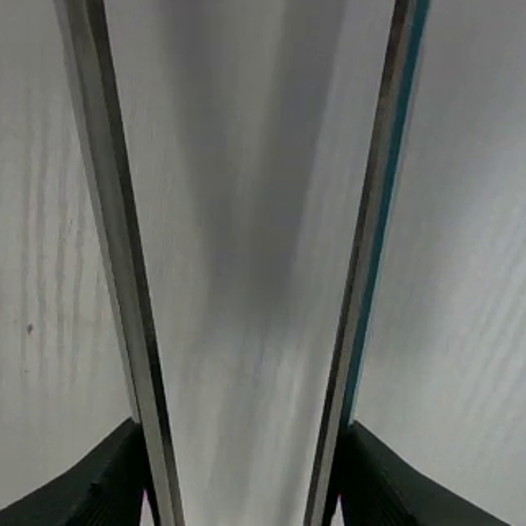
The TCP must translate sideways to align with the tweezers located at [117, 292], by 0.032 m left.
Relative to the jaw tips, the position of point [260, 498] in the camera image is lower.
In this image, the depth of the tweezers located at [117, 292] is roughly 0.167 m.
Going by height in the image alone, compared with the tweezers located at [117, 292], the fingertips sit lower.
